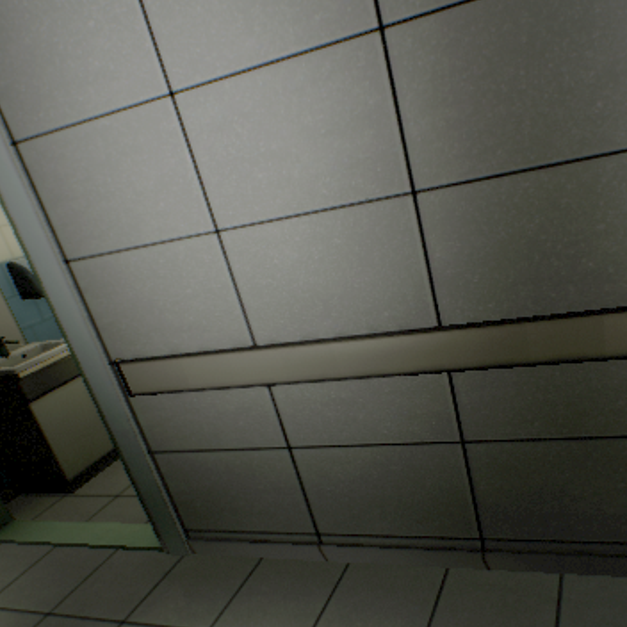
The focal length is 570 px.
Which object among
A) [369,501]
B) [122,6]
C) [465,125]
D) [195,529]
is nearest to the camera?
[465,125]

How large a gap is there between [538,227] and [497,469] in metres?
0.97

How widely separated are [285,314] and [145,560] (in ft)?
5.92

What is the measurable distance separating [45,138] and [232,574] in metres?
2.11

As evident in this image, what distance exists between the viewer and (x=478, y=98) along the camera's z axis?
5.83ft

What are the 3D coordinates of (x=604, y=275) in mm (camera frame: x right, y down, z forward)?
(949, -124, 1752)

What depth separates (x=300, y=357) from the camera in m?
2.33

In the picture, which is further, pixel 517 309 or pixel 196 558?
pixel 196 558

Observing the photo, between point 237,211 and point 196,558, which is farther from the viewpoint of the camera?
point 196,558

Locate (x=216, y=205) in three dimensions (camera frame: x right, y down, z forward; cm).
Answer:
(-35, -39, 232)

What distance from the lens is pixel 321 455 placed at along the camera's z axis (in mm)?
2516

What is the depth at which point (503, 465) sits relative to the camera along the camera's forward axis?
2.13 meters

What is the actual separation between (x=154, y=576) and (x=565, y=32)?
3.02 m

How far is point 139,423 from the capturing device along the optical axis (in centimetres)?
294

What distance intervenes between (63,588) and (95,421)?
155cm

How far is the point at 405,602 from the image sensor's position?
228 centimetres

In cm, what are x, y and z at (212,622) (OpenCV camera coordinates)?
(-45, 141, 254)

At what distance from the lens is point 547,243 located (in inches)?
71.1

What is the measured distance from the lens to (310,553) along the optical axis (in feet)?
8.96

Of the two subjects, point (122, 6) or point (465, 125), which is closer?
point (465, 125)

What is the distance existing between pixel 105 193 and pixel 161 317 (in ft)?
1.76

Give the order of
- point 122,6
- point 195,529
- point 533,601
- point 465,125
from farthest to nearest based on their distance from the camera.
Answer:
point 195,529
point 122,6
point 533,601
point 465,125

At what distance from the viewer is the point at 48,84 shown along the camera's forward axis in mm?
2476
